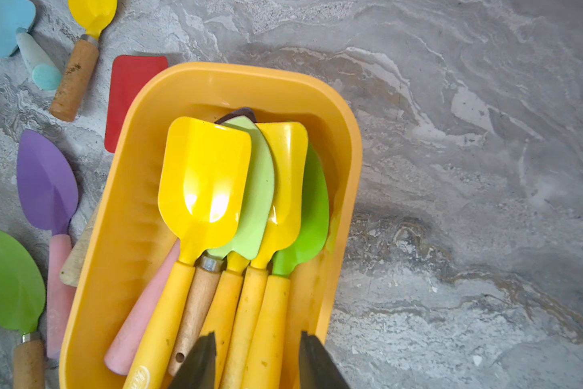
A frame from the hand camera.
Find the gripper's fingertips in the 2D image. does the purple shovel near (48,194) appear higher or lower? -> Higher
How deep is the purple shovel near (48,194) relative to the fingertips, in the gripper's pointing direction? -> Approximately 18.9cm
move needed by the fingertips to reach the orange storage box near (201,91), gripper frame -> 4.5cm to the left, 6.3cm up, 15.0cm forward
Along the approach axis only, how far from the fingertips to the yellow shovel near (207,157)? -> Approximately 12.2cm
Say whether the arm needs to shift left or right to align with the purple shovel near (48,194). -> Left
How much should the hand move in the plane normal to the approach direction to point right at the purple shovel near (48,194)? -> 22.4cm to the left, 3.8cm down
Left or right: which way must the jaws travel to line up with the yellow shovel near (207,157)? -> Left
